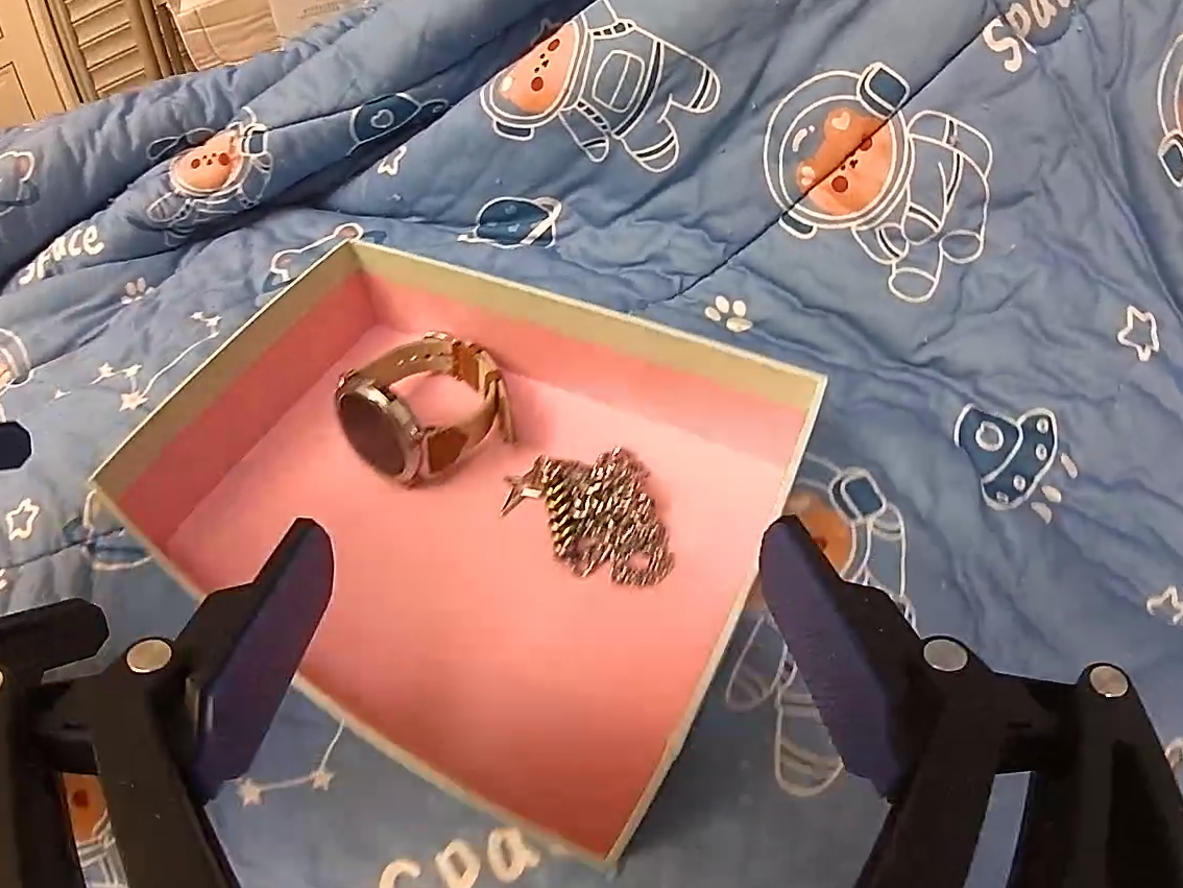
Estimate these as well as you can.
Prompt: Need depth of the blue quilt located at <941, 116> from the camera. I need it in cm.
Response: ~21.3 cm.

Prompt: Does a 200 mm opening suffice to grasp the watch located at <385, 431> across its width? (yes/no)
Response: Yes.

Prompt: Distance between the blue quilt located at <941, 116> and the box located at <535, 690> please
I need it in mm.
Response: ~260 mm.

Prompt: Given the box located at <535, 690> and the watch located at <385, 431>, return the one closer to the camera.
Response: The box.

